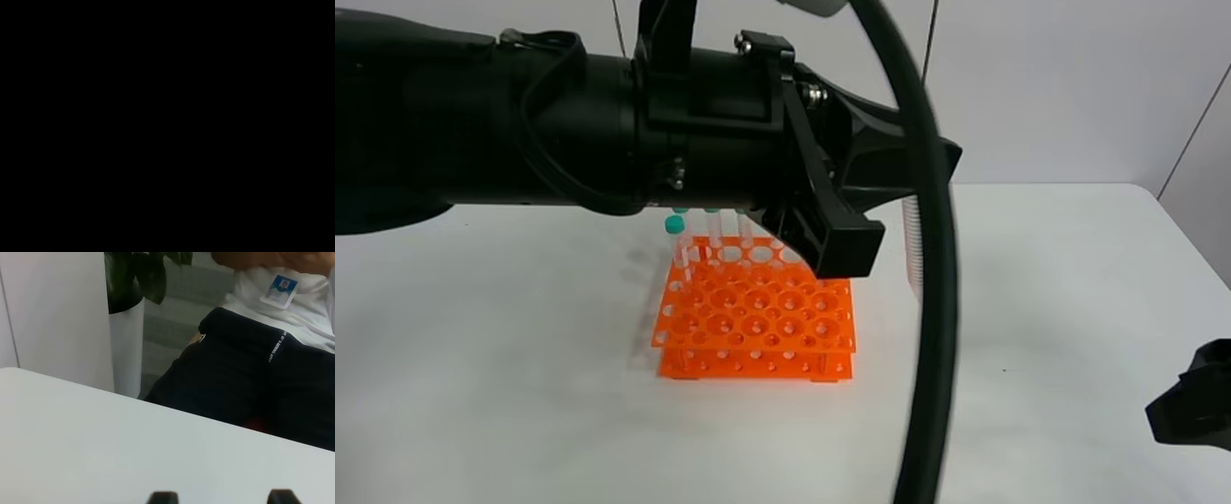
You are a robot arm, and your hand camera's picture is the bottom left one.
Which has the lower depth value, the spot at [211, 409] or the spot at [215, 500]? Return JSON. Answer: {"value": "spot at [215, 500]"}
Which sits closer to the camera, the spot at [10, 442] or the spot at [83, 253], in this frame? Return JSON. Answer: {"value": "spot at [10, 442]"}
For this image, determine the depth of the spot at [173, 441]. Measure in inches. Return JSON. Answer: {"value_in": 24.7}
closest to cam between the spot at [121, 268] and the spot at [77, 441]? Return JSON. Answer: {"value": "spot at [77, 441]"}
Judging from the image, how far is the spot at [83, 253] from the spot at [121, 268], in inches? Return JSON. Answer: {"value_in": 10.4}
